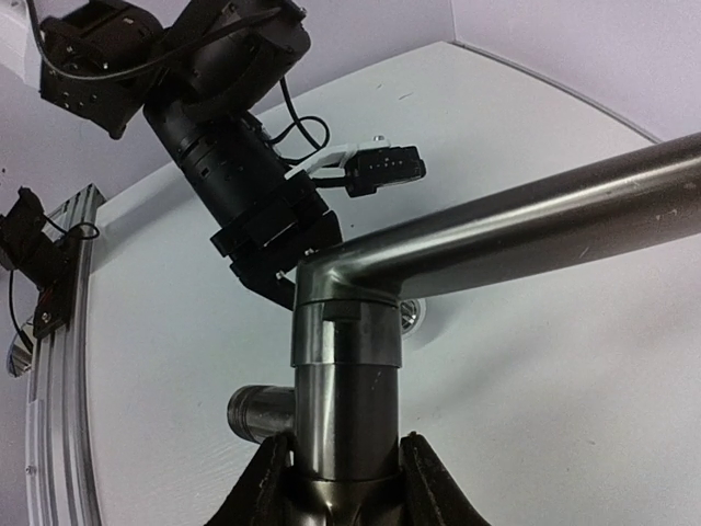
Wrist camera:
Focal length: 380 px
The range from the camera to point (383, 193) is 385 millimetres.
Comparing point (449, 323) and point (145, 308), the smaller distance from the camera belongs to point (449, 323).
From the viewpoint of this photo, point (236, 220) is 200 millimetres away.
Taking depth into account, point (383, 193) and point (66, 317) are 406 millimetres apart.
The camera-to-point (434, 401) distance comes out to 241 millimetres.
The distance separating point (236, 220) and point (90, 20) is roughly 165 millimetres.
